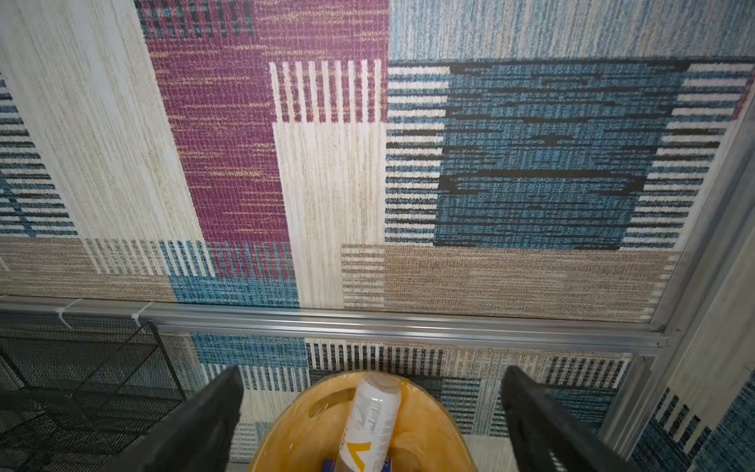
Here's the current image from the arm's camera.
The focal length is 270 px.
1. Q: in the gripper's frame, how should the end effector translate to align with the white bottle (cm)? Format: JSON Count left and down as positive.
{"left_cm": 0.5, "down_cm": 33.0}
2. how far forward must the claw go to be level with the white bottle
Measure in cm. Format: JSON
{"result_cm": 17.6}
